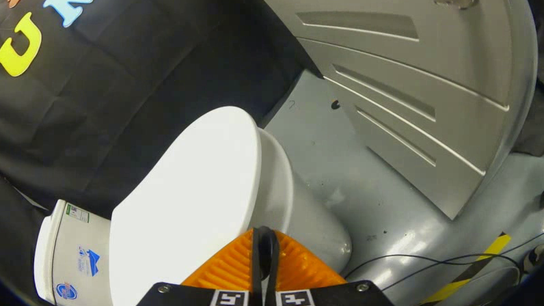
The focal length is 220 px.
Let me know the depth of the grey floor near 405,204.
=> ~19.0 inches
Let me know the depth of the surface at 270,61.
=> ~42.1 inches
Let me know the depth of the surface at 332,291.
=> ~2.7 inches
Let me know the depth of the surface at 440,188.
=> ~12.5 inches
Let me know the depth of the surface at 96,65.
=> ~25.4 inches
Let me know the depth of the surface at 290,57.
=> ~44.2 inches
